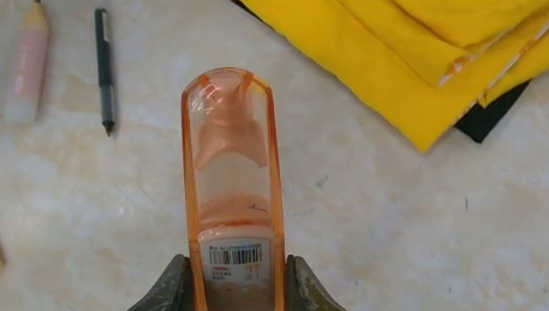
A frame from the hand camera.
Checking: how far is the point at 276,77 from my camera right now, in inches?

14.6

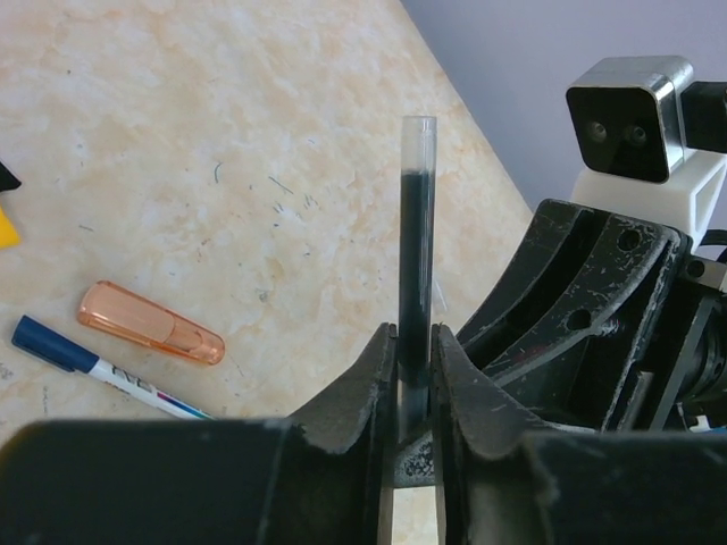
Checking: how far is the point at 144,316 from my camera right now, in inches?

11.9

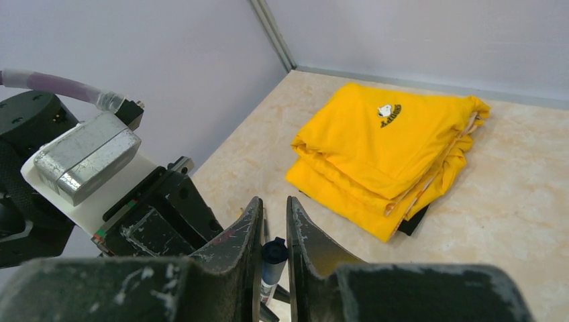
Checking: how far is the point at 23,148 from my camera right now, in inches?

7.5

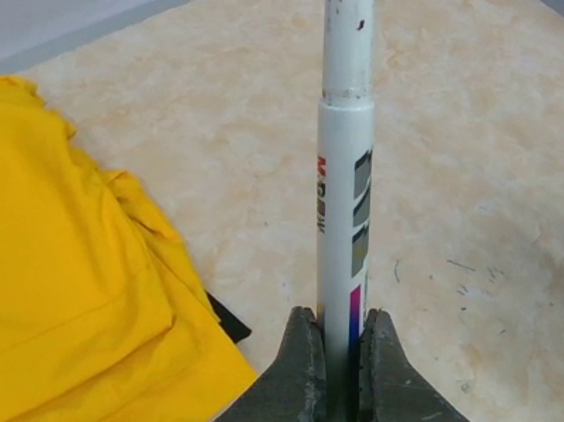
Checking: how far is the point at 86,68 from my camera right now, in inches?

21.9

